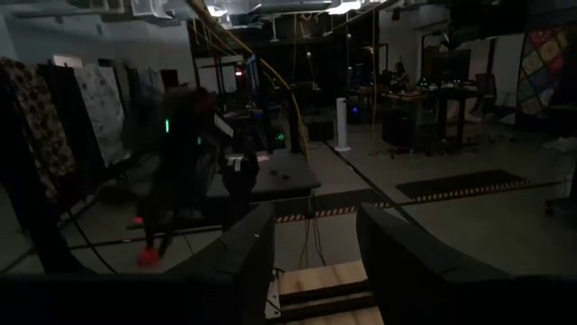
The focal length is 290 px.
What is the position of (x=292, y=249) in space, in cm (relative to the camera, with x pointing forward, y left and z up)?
(247.5, -2.0, -72.2)

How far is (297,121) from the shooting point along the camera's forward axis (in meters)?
1.53

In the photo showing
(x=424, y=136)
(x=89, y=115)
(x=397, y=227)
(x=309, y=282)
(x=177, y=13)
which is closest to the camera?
(x=397, y=227)

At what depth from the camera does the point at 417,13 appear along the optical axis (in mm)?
5268

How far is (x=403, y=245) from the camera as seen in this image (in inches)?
2.80

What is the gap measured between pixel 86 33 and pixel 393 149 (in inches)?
215.95

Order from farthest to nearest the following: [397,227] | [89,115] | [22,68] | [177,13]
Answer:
[177,13]
[89,115]
[22,68]
[397,227]

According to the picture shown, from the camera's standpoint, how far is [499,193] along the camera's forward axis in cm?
313.3

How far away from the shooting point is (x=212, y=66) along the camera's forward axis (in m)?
5.33

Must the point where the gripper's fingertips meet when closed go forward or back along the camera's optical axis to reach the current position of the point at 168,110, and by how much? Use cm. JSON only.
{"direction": "forward", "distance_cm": 30.3}

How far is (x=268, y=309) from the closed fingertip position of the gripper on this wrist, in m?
0.70

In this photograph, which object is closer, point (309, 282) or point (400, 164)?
point (309, 282)

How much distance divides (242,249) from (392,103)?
5.62 m

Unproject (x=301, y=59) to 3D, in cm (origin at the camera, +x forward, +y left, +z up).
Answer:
(557.7, -21.7, 201.1)

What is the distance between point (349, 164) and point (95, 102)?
3.89 metres

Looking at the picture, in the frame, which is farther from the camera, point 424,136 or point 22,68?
point 424,136

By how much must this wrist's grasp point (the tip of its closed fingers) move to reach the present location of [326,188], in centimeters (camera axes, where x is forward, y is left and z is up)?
(357.1, -45.0, -28.2)

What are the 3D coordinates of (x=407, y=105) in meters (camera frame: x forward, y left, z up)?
(4.998, -2.023, 1.015)

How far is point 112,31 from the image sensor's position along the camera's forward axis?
5016 millimetres

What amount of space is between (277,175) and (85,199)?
3393mm

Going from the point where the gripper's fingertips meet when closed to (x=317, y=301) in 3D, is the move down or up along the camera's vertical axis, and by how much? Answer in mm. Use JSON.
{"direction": "down", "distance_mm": 334}

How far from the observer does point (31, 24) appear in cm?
433.3

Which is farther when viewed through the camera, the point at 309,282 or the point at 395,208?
the point at 395,208

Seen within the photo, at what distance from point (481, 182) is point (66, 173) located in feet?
15.89

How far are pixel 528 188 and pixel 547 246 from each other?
48.03 inches

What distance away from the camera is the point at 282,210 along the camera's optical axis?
10.391 ft

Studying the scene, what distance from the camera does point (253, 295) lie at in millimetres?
71
